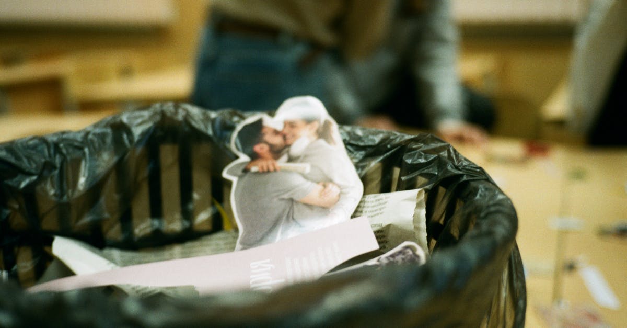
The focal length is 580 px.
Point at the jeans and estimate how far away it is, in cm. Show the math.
Position in the image: (256, 71)
Opposite edges: (195, 71), (328, 71)
Size in the image = 328 - 195 = 133 px
Physical size ≈ 36.0 cm
Depth = focal length · physical size / size in the image = 580 · 36.0 / 133 = 157.0 cm
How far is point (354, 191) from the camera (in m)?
0.619
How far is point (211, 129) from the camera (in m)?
0.697
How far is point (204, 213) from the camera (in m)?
0.709
